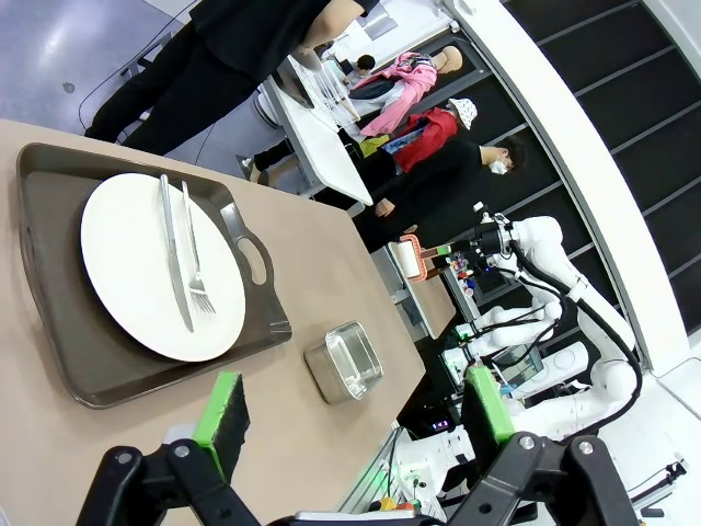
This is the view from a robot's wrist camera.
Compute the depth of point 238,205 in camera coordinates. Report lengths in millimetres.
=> around 704 mm
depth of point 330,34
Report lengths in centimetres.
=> around 100.8 cm
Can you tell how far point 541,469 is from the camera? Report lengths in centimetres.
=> around 9.4 cm
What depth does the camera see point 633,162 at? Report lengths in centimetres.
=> around 313.8 cm
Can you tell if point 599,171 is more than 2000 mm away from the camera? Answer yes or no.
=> yes
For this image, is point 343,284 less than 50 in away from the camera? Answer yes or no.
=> yes
